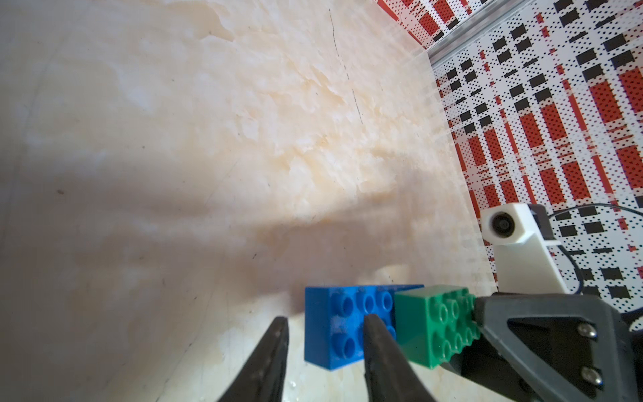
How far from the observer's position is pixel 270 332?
82 millimetres

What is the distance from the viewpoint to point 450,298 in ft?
0.427

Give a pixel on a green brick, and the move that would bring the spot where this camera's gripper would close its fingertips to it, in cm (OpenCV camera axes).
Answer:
[428, 324], offset (5.2, 0.9, 1.9)

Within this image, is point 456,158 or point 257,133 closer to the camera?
point 257,133

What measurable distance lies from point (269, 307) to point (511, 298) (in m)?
0.142

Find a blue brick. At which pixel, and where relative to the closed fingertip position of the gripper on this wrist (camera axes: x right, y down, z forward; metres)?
(334, 324), offset (0.004, 0.003, 0.007)

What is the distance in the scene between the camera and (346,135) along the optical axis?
245 millimetres

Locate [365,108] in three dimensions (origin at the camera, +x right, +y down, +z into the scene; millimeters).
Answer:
(52, -108, 287)

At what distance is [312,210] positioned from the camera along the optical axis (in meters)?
0.188

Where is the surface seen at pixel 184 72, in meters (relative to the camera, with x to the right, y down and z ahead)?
(-0.090, -0.076, 0.145)

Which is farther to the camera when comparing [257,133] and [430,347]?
[257,133]

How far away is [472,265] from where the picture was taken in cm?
39.8

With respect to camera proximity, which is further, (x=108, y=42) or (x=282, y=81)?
(x=282, y=81)

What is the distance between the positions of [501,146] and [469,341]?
527 mm

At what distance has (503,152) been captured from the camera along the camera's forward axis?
19.96 inches

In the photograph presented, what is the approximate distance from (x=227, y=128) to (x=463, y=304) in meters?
0.184

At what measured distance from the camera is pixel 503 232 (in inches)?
7.81

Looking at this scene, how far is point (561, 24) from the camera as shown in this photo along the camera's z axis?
0.433 metres

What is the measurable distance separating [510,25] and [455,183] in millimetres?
357
